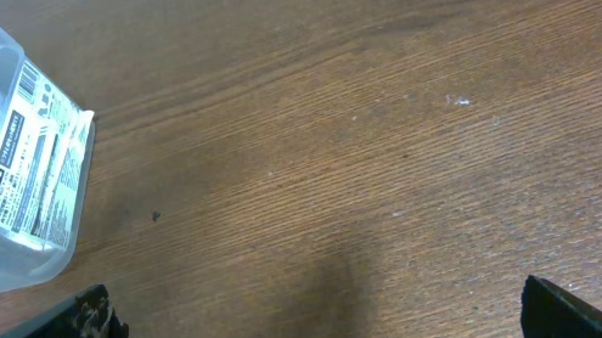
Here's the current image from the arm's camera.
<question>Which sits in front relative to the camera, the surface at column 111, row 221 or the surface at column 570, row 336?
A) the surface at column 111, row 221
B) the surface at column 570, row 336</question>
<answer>B) the surface at column 570, row 336</answer>
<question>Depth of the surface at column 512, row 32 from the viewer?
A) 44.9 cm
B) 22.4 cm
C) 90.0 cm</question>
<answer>B) 22.4 cm</answer>
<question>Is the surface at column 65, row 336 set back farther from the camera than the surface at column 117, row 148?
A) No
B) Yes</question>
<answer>A) No</answer>
